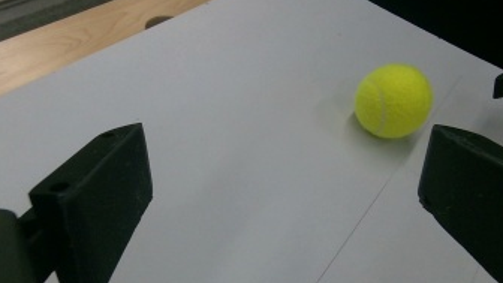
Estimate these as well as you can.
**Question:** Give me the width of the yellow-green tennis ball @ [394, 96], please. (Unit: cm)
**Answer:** 6.3

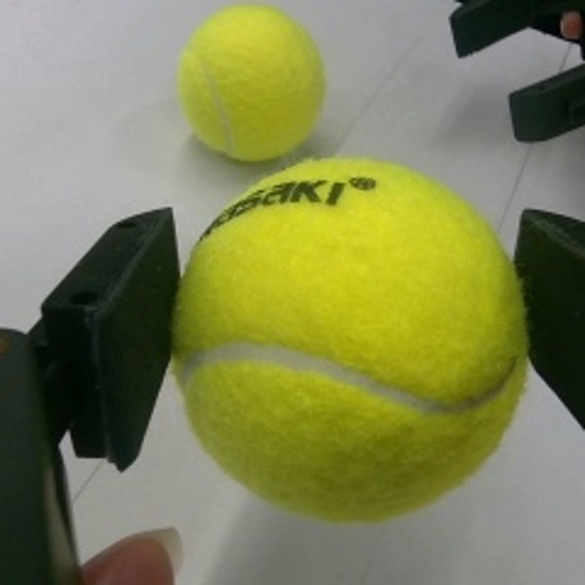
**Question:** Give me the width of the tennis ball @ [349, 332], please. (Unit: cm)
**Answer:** 6.1

